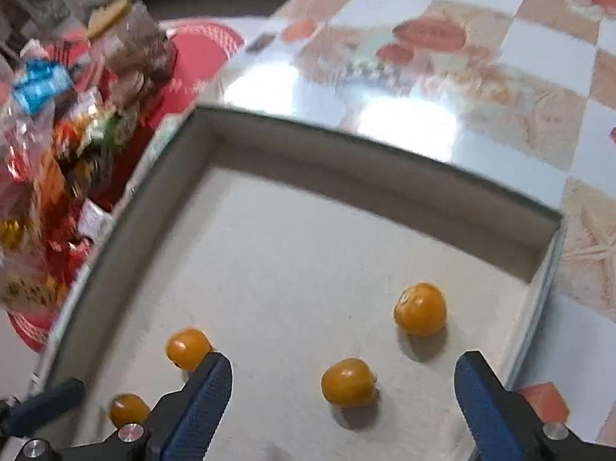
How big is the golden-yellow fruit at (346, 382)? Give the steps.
True size ≈ 2.2 cm
Edge pixels: (321, 382), (375, 382)
Size in the image = 375 − 321 = 54 px
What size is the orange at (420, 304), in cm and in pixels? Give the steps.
True size ≈ 2.2 cm
Edge pixels: (420, 282), (420, 336)
Size in the image = 336 − 282 = 54 px
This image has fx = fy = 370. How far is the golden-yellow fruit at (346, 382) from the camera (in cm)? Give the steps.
Distance = focal length × true size / size in the image = 370 × 2.2 / 54 = 15.1 cm
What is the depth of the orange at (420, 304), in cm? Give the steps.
Distance = focal length × true size / size in the image = 370 × 2.2 / 54 = 15.1 cm
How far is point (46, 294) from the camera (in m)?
0.45
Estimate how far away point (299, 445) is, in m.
0.15
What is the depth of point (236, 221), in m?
0.20
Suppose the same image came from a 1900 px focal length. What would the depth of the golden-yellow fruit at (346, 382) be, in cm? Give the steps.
Distance = focal length × true size / size in the image = 1900 × 2.2 / 54 = 77.4 cm
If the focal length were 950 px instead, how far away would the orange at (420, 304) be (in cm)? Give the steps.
Distance = focal length × true size / size in the image = 950 × 2.2 / 54 = 38.7 cm
